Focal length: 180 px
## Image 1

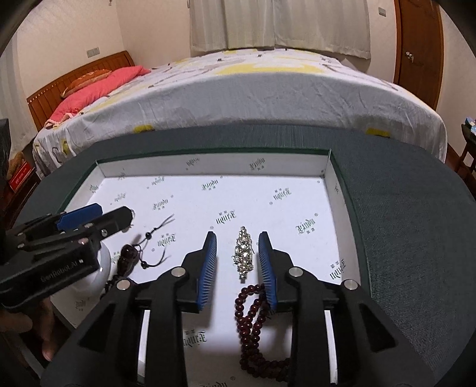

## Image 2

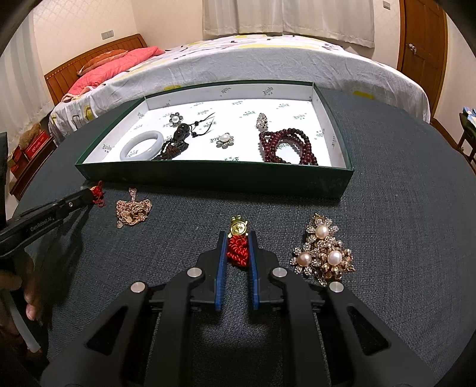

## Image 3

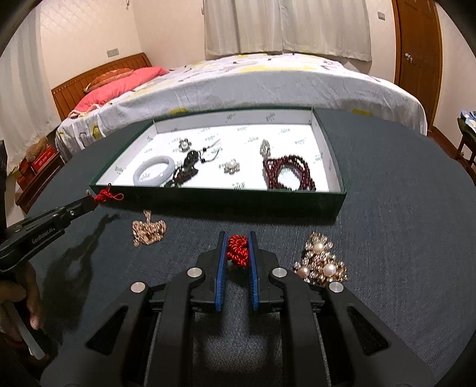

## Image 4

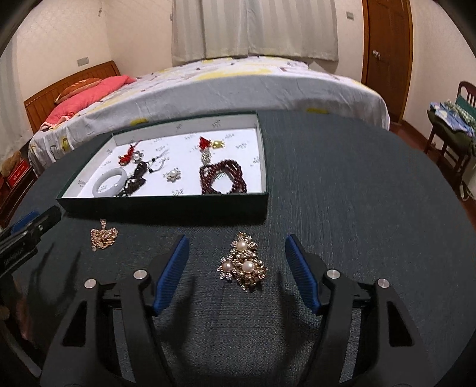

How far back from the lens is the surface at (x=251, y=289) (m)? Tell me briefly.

Somewhere near 0.133 m.

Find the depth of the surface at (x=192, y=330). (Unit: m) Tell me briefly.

0.108 m or so.

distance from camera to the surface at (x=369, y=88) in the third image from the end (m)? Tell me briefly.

Roughly 0.343 m from the viewpoint.

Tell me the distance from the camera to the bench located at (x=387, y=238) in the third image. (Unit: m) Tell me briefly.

Looks like 0.131 m.

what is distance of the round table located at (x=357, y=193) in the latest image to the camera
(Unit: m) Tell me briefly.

I'd say 0.197 m.

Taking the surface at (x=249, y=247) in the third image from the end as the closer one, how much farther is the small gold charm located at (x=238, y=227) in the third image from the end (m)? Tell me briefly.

0.027 m behind.

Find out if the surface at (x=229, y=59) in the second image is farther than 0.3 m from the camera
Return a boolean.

true

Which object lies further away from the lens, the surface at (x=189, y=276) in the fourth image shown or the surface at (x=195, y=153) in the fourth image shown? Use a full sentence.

The surface at (x=195, y=153) in the fourth image shown lies farther out.

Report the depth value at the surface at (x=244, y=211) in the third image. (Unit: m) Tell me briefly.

Somewhere near 0.175 m.

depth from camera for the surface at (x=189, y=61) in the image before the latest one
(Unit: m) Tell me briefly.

1.649 m, roughly.

